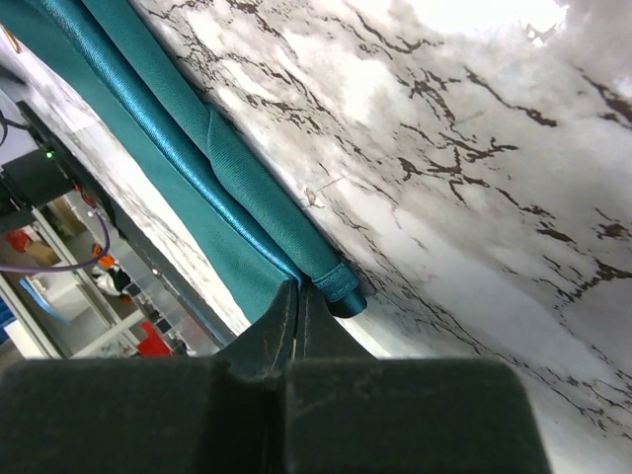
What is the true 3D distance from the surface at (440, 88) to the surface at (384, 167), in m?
about 0.025 m

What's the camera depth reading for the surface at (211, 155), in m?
about 0.130 m

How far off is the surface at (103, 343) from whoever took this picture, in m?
about 2.042 m

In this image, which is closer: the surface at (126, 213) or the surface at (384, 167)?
the surface at (384, 167)

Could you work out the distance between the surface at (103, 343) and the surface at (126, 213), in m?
about 1.968 m

